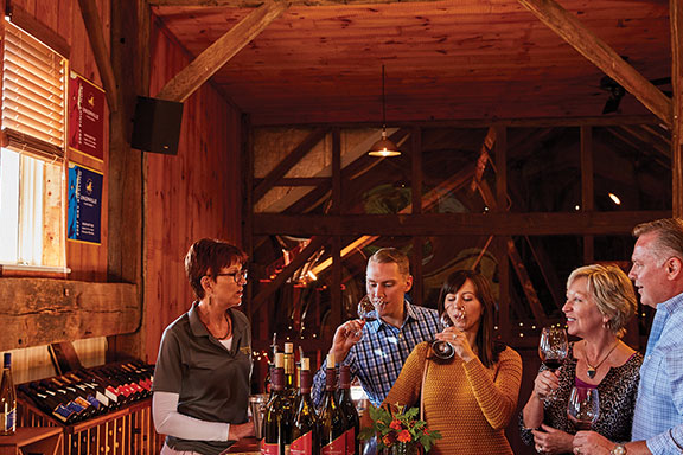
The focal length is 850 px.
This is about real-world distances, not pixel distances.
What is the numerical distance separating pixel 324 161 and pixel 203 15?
363 centimetres

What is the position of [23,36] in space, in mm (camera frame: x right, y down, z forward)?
(-1491, -896, 4008)

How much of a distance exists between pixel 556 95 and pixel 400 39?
251 cm

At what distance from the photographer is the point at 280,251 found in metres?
9.28

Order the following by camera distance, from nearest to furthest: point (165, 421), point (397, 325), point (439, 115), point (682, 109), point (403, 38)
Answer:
point (165, 421)
point (397, 325)
point (682, 109)
point (403, 38)
point (439, 115)

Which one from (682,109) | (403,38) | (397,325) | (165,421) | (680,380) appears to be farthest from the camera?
(403,38)

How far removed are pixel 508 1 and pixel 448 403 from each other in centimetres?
336

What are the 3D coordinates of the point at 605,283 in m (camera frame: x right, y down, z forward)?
(0.92, 0.20, 2.96)

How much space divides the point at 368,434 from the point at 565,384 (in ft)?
3.02

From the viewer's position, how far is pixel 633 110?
8.93m

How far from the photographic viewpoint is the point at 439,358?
127 inches

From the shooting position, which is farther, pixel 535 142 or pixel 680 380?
pixel 535 142

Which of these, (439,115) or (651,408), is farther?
(439,115)

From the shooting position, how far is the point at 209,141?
761cm

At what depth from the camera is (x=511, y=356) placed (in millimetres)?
3375

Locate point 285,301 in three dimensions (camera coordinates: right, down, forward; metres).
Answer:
(-0.62, 0.81, 9.30)

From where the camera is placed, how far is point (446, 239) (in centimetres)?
930

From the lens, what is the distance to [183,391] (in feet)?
10.8

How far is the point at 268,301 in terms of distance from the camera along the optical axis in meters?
9.23

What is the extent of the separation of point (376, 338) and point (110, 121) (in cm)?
245

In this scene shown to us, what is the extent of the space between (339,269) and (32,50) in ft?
17.5

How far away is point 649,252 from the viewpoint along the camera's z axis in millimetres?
2629

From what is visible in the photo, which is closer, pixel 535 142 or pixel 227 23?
pixel 227 23
